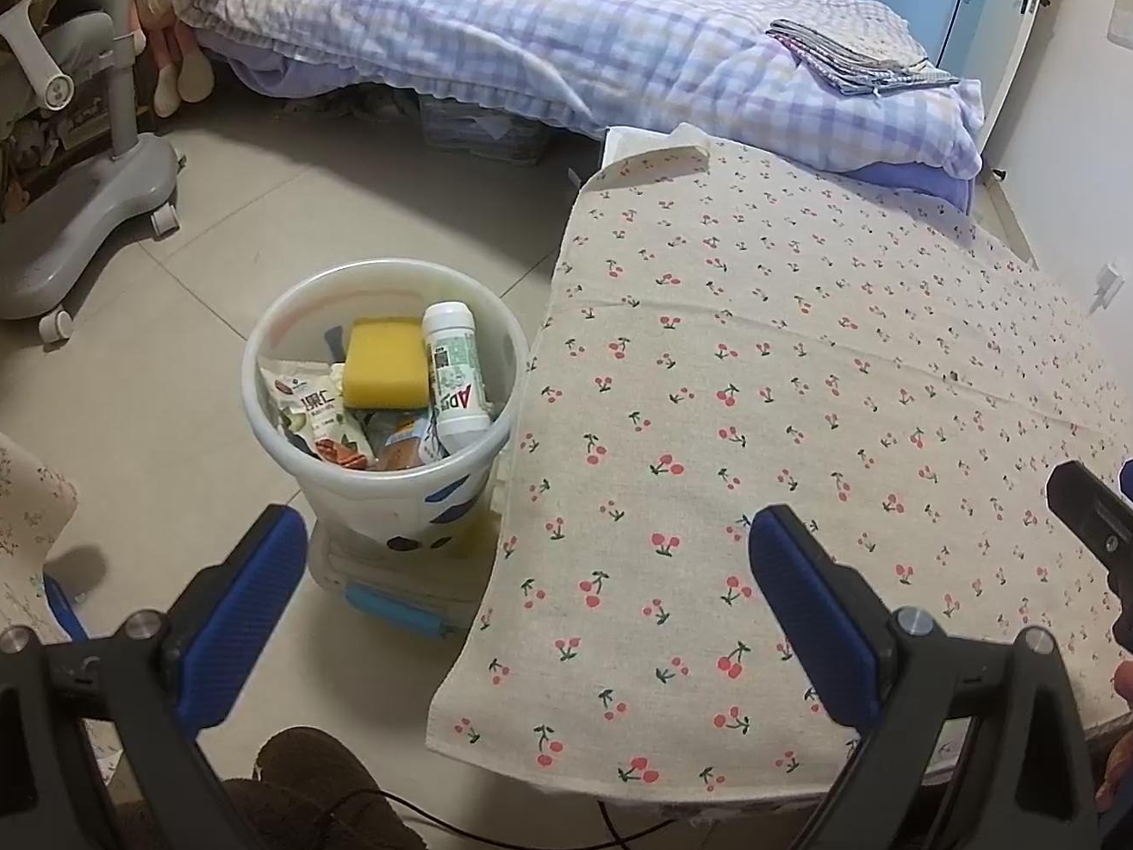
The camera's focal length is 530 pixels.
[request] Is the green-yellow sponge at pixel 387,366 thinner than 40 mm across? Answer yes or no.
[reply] no
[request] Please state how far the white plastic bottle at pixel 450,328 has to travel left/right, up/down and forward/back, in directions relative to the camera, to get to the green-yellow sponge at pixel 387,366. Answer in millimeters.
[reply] 42 mm to the left, 27 mm down, 12 mm back
